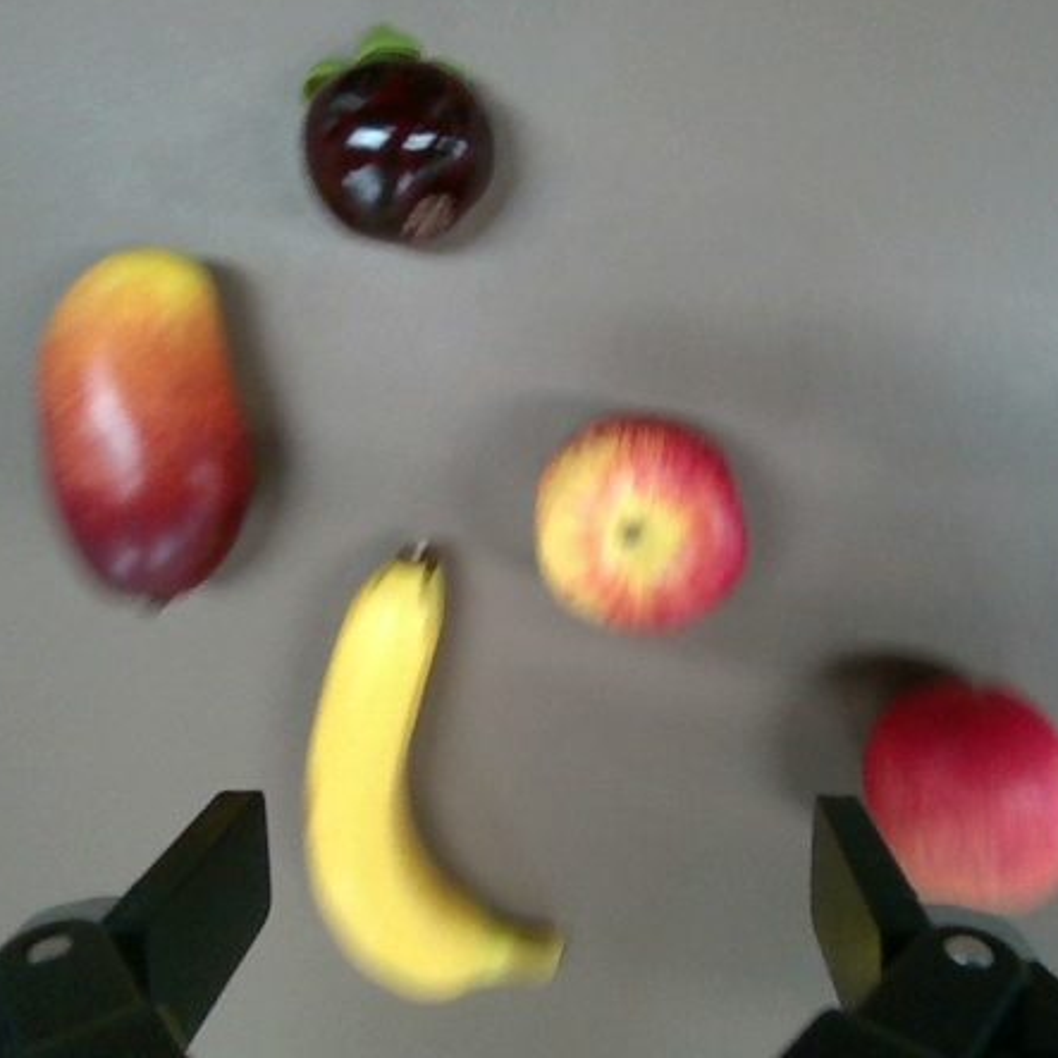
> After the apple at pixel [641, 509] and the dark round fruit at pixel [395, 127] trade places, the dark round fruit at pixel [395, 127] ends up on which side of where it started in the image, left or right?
right
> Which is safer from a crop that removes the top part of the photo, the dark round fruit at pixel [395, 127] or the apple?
the apple
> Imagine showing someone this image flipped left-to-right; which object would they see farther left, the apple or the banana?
the apple
